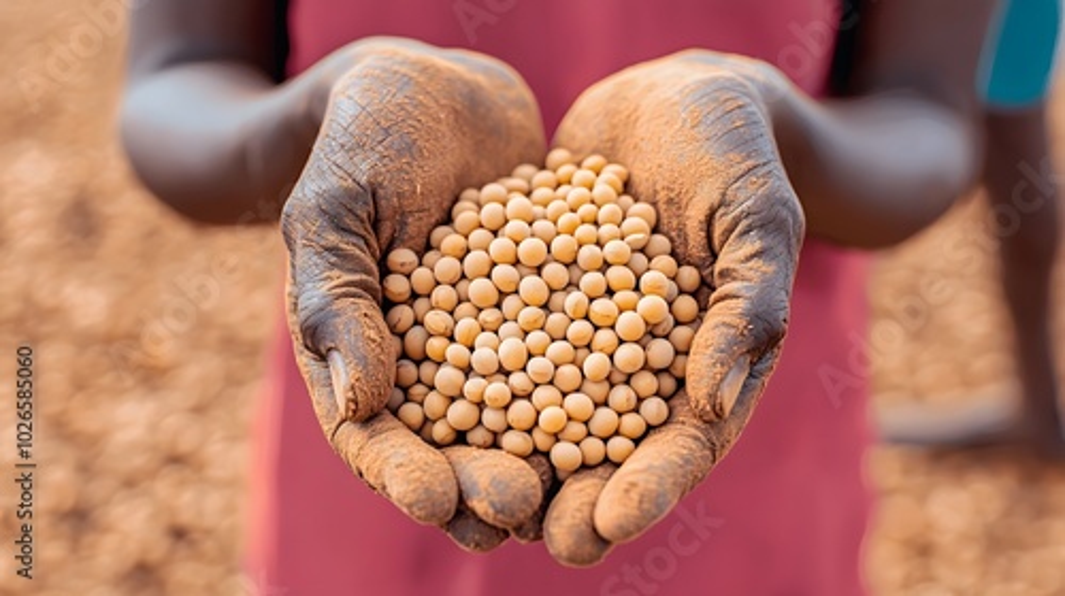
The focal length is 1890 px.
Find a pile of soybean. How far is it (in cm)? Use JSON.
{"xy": [542, 316], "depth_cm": 59.9}
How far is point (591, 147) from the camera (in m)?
0.64
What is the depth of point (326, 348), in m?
0.55
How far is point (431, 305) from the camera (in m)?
0.60
